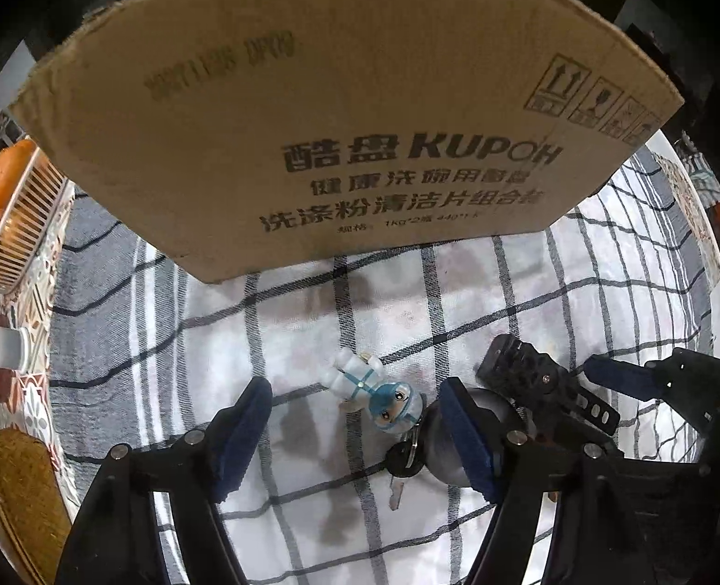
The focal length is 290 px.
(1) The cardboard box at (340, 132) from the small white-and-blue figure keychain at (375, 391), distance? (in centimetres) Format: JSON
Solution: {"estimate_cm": 10.5}
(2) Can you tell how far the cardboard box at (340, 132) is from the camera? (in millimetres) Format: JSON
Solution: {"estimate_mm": 69}
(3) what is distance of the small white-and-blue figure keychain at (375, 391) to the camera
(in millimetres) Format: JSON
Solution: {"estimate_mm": 124}
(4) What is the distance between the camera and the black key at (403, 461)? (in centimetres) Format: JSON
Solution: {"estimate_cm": 13.1}
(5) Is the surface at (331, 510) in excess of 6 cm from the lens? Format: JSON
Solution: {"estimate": true}
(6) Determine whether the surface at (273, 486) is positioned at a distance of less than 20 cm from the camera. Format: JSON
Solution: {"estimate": true}
